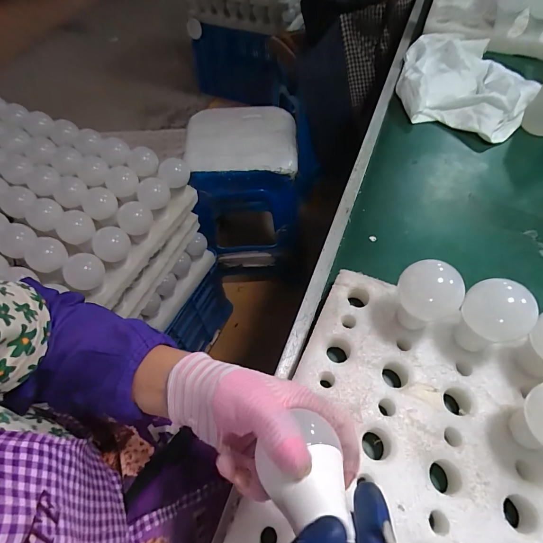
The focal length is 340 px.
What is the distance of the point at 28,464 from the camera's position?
8.57 inches

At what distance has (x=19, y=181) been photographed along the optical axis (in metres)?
0.632

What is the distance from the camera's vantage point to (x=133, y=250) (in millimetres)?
643

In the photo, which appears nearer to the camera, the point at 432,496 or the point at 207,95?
the point at 432,496

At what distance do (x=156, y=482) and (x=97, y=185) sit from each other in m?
0.505

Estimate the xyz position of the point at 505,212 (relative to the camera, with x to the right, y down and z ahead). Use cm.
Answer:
(34.7, -8.8, 50.2)

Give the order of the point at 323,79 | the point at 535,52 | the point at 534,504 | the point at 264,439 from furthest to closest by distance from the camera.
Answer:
the point at 323,79 > the point at 535,52 > the point at 534,504 > the point at 264,439

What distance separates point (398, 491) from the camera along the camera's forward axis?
0.289 metres

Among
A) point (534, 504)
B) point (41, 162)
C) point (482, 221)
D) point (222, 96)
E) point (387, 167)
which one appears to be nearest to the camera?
point (534, 504)

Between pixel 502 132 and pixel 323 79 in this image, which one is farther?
pixel 323 79

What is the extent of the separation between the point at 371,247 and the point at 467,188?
20.3 cm

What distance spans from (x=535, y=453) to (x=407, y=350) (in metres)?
0.135

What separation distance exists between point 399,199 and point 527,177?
0.211 m

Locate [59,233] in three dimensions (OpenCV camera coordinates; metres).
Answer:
(-0.364, -0.066, 0.582)

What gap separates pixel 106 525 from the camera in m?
0.283

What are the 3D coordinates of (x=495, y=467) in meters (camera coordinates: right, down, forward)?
(0.197, 0.172, 0.298)

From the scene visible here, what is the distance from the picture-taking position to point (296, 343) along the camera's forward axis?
15.77 inches

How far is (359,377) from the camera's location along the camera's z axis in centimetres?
34.3

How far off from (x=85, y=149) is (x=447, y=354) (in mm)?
706

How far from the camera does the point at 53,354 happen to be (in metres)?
0.290

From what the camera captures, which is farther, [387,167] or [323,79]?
[323,79]

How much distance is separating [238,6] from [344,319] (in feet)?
4.869

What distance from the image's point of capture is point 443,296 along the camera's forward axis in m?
0.320
